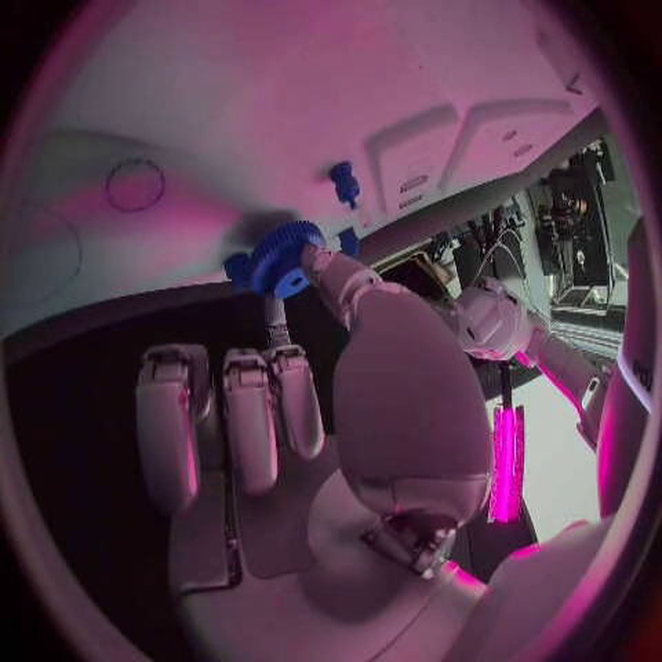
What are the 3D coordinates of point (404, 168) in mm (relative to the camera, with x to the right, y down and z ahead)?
(52, -85, 98)

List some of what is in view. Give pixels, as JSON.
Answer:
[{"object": "blue toothed gear", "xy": [286, 258]}]

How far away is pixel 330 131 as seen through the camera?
0.066 metres

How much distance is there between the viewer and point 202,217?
0.078 metres

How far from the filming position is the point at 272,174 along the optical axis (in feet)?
0.255

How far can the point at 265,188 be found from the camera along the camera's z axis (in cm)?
8.5

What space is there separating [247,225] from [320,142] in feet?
0.213

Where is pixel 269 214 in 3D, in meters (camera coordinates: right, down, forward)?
(-0.037, -0.061, 0.110)

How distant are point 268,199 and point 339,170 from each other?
0.142 ft

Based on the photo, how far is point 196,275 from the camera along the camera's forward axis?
0.426 ft

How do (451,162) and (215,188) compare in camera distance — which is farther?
(451,162)

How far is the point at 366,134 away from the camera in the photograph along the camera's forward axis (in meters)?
0.072

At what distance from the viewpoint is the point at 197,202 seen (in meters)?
0.068

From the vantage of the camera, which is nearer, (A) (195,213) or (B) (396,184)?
(A) (195,213)

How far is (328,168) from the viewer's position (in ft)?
0.299

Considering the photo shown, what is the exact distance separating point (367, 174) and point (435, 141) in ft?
0.156

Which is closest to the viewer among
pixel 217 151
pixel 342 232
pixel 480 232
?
pixel 217 151

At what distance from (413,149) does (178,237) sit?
0.450 feet
